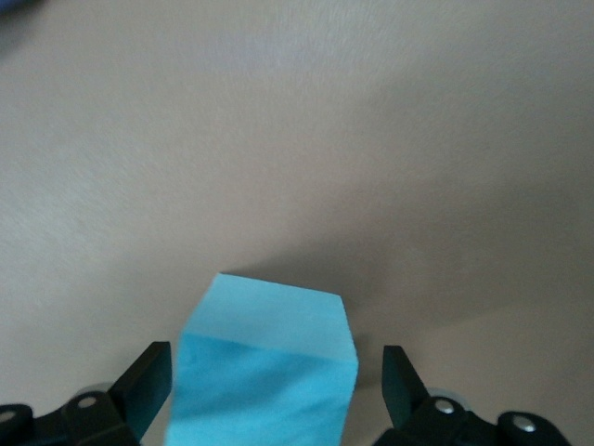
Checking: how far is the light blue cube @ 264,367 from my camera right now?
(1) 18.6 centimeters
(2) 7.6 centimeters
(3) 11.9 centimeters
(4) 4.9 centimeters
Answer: 3
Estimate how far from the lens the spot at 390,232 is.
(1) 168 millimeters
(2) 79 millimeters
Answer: 1
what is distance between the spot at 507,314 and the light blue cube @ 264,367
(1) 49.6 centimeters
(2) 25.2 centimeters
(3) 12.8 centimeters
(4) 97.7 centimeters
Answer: 3
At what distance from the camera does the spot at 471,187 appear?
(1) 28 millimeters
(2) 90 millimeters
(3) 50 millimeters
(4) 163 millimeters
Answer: 4
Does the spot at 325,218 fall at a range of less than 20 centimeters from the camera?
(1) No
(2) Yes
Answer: 2
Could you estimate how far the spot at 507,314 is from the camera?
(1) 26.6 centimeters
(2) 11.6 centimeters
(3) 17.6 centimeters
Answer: 3
